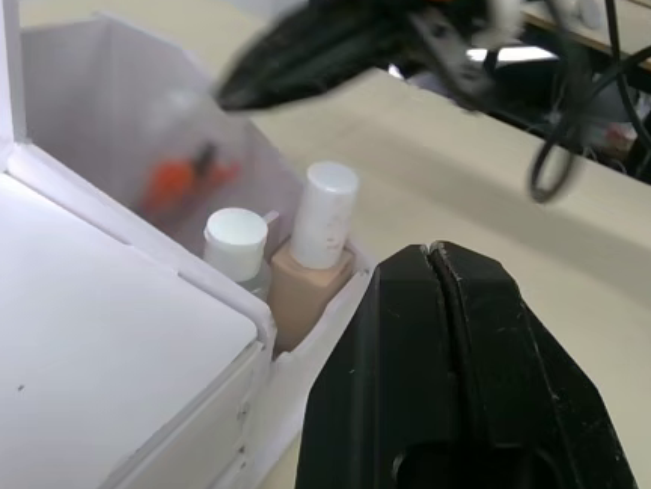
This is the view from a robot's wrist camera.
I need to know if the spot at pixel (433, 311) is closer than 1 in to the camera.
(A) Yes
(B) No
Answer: B
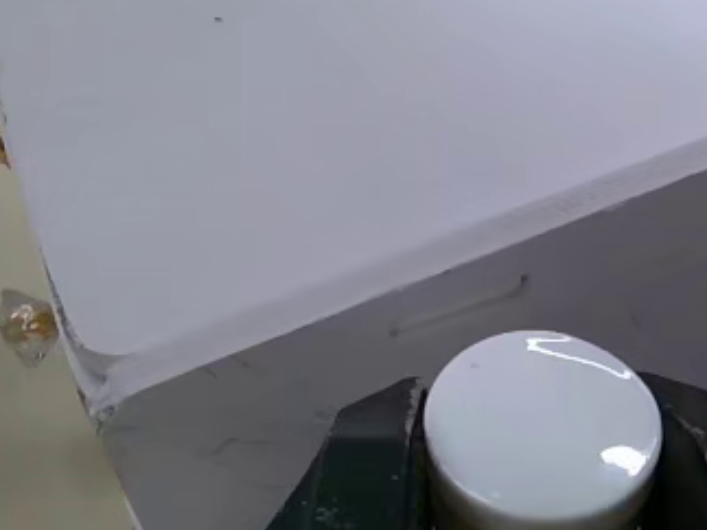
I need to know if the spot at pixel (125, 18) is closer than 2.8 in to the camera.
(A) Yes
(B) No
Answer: B
